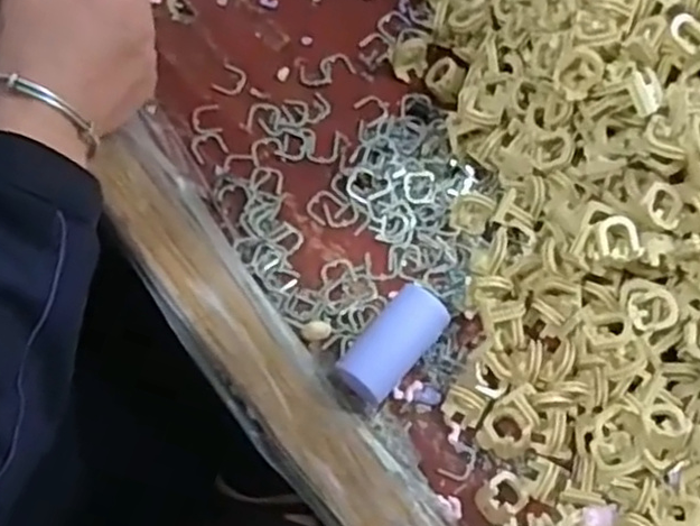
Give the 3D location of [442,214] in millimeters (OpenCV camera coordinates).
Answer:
(55, -27, 460)

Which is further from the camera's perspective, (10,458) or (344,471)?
(344,471)

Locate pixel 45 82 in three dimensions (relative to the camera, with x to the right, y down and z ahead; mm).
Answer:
(-152, -89, 414)

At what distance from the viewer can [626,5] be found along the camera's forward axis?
427 mm

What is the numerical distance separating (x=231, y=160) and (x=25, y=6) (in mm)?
131

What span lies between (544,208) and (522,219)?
0.045 feet

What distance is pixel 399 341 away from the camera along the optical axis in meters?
0.41

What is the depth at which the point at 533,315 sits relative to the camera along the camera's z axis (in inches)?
17.18

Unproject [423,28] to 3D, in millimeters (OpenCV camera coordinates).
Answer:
(48, -146, 511)

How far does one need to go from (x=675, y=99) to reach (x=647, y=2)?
5.9 centimetres

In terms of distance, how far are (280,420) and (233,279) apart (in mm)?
84

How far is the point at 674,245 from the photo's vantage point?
413 millimetres

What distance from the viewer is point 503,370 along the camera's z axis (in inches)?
16.13

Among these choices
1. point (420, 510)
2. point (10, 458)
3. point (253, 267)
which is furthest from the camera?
point (253, 267)

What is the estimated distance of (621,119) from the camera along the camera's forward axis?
1.402 ft

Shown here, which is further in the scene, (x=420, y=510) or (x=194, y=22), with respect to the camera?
(x=194, y=22)

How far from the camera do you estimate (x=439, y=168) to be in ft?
1.54

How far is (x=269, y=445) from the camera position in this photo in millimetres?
403

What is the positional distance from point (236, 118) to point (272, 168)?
41 millimetres

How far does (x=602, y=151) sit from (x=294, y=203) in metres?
0.18

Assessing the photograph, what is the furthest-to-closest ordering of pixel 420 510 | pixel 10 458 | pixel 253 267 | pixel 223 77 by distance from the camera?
pixel 223 77 > pixel 253 267 > pixel 420 510 > pixel 10 458

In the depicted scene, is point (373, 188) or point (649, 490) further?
point (373, 188)

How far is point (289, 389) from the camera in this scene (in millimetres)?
413
